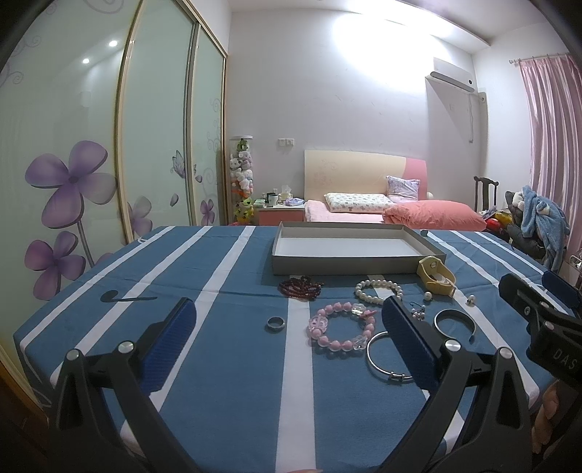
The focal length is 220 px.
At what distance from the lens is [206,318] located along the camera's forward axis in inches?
10.03

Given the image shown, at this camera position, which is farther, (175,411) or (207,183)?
(207,183)

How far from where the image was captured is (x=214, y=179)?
208.4 cm

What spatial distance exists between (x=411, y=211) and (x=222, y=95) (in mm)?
2200

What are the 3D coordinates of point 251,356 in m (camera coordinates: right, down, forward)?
(-0.040, 0.122, 0.203)

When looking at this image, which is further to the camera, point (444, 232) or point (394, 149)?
point (394, 149)

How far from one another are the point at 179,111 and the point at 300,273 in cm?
154.7

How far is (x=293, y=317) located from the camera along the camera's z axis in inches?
10.47

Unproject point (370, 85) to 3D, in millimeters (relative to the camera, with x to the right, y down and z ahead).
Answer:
(921, -1738, 2013)

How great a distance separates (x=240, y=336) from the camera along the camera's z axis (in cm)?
23.1

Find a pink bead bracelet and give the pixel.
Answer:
(341, 327)

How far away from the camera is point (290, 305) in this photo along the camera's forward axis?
0.949ft

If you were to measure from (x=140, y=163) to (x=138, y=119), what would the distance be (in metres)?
0.25

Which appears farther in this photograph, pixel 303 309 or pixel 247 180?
pixel 247 180

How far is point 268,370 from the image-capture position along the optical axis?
18.6 cm

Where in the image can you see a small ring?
(276, 323)

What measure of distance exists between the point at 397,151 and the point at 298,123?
1.18 meters

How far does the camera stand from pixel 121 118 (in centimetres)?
66.6

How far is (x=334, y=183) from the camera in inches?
91.18

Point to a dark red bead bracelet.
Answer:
[299,287]
